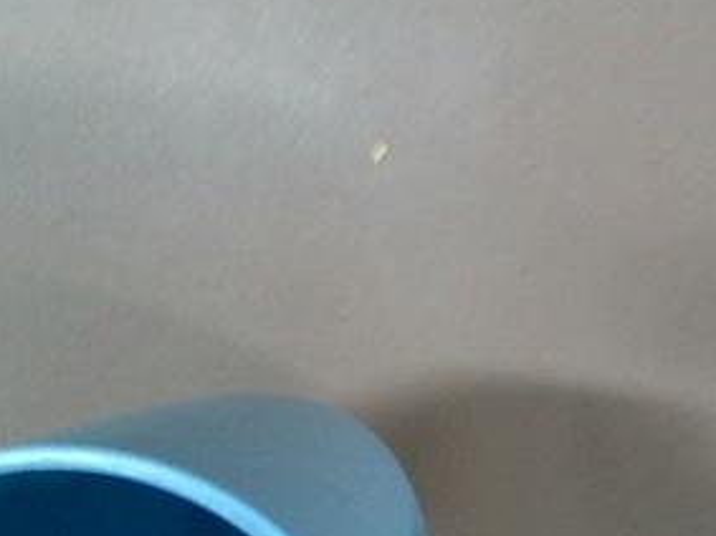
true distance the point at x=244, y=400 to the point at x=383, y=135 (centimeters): 7
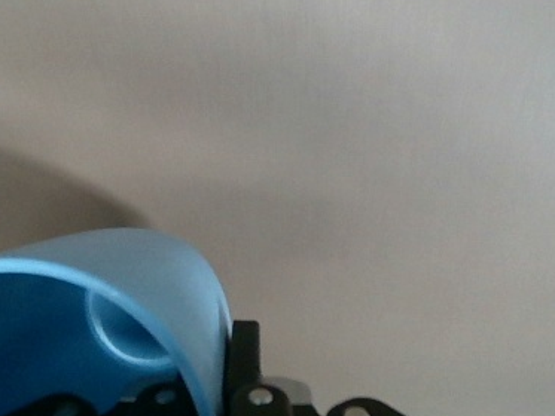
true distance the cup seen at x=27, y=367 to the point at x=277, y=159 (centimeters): 12
